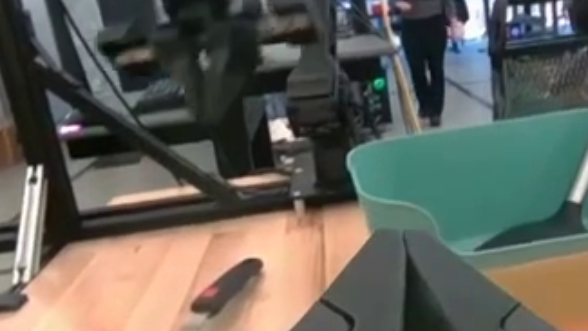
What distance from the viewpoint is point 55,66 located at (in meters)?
0.76

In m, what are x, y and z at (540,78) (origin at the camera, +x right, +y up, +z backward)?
(0.266, 0.094, -0.606)

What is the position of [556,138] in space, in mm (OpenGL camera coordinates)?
(257, 26, -550)

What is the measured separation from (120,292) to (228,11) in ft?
1.04

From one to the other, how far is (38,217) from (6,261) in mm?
87

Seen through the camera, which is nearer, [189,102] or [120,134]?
[189,102]

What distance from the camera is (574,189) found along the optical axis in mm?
525

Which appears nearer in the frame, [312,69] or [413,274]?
[413,274]

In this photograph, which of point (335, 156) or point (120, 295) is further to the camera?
point (335, 156)

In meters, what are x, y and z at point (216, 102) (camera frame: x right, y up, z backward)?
(-0.060, 0.050, -0.467)

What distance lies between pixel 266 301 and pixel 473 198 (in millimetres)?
218

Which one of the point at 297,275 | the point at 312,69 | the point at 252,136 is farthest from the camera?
the point at 252,136

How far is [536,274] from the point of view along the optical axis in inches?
14.92

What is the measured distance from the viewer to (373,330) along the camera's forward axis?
6.7 centimetres

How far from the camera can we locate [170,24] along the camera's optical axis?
48.0 cm

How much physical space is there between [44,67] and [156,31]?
0.33 metres

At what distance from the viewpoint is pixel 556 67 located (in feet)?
1.97

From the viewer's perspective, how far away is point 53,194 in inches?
30.65

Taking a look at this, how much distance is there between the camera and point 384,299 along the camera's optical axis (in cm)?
7.5

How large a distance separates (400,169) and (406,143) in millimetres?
24

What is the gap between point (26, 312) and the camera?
2.029 ft

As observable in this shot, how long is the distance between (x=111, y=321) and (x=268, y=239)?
7.66 inches

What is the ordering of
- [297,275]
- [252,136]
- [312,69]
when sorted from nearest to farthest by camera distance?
1. [297,275]
2. [312,69]
3. [252,136]
